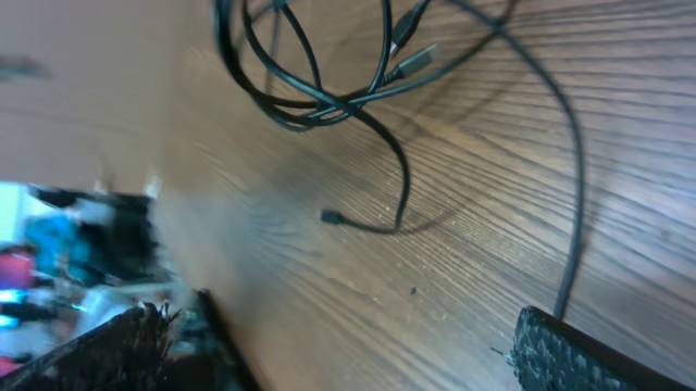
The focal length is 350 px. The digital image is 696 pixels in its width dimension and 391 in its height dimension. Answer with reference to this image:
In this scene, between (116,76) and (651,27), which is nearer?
(651,27)

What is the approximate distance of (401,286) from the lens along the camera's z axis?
0.947 feet

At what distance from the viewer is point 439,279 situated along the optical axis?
26.3 centimetres

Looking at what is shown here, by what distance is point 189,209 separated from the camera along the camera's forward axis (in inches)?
26.79

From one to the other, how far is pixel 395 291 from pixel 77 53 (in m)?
0.762

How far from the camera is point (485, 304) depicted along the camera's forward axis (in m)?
0.237

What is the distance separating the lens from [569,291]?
20.1 cm

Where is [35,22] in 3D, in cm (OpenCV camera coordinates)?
(-54.9, -30.4, 62.1)

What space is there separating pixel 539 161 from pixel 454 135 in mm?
65

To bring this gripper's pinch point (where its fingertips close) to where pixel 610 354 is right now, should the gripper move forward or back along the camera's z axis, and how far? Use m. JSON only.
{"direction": "back", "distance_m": 0.028}

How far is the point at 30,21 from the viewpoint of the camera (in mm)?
617

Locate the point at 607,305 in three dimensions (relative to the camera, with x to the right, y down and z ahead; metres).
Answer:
(0.141, 0.060, 0.187)

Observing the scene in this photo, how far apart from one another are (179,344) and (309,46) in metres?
0.462

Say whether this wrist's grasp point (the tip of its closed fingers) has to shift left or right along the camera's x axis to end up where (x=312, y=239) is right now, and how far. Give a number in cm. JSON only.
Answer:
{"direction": "left", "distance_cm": 3.5}

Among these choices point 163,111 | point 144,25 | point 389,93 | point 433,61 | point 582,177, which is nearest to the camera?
point 582,177

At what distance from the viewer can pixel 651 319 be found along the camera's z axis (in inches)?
6.85

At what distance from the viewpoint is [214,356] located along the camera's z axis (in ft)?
1.502

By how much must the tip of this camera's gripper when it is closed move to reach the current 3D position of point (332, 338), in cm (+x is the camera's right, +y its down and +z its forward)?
(-1.2, 10.7, 25.0)

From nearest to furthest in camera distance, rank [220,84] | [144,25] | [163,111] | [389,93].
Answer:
[389,93] → [220,84] → [144,25] → [163,111]

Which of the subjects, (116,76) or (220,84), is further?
(116,76)

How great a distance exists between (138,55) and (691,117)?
0.868 meters

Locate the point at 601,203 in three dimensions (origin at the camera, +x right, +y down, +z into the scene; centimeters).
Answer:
(14.2, 0.6, 19.3)

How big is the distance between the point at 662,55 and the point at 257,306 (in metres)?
0.449

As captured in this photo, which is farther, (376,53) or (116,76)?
(116,76)

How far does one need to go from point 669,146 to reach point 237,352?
0.496m

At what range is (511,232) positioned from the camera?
0.747 ft

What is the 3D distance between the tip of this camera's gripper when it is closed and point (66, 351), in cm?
6.0
